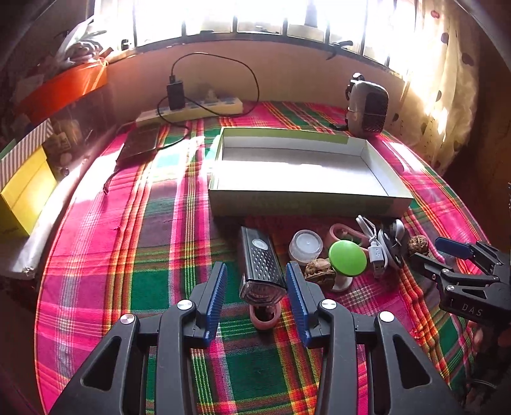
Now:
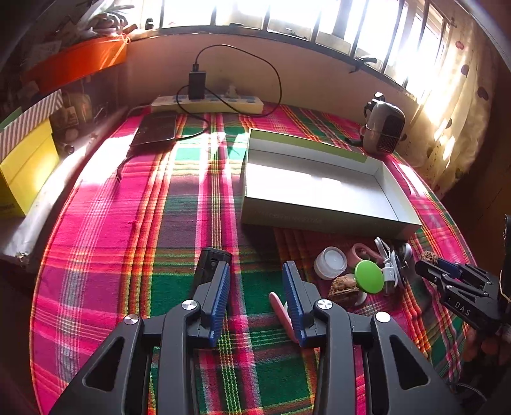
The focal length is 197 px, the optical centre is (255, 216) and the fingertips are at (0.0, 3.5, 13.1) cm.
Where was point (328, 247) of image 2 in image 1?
[300, 231]
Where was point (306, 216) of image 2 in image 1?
[281, 202]
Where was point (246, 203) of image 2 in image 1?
[212, 196]
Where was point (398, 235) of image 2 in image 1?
[388, 211]
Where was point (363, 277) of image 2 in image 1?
[340, 258]
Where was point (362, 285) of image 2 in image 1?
[338, 267]
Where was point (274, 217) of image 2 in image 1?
[246, 207]
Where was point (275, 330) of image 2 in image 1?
[245, 320]
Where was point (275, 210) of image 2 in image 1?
[247, 200]
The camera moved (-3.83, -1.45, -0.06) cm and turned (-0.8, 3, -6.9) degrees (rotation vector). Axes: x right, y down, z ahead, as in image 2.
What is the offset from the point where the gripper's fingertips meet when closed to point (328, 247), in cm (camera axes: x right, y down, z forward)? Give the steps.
Same point in image 1: (300, 231)
Lens distortion: too large to triangulate
Depth by eye ~ 17.0 cm
Right of the camera ~ 6.7 cm
Down from the camera ~ 2.8 cm
From the fingertips = (right, down, depth) - fingertips = (6.7, 2.8, 17.0) - (0.0, 3.5, 13.1) = (6.7, -0.7, 3.9) cm
Between the fingers? no
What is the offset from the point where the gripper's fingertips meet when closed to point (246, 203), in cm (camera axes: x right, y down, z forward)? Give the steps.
Same point in image 1: (212, 196)
Lens distortion: small
Corrected for the turn = (212, 196) rotated by (0.8, -3, 6.9) degrees = (204, 187)
Parallax in x = 204 - 246 = -42 px
Pixels from centre = 204 - 255 = -51 px
Depth = (focal length * move right - pixels from centre * move ahead) / parallax = (197 * (-3.83) - (-51) * (-0.06)) / (-42) = (-754.51 - 3.06) / (-42) = -757.57 / (-42) = 18.0 cm
Right of the camera = (x - centre x) * depth / focal length = (246 - 255) * 18.0 / 197 = -0.8 cm
Down from the camera = (y - centre y) * depth / focal length = (203 - 216) * 18.0 / 197 = -1.2 cm
From the fingertips = (right, down, depth) - fingertips = (-0.8, -1.2, 18.0) - (0.0, 3.5, 13.1) = (-0.8, -4.7, 4.9) cm
Between the fingers? no
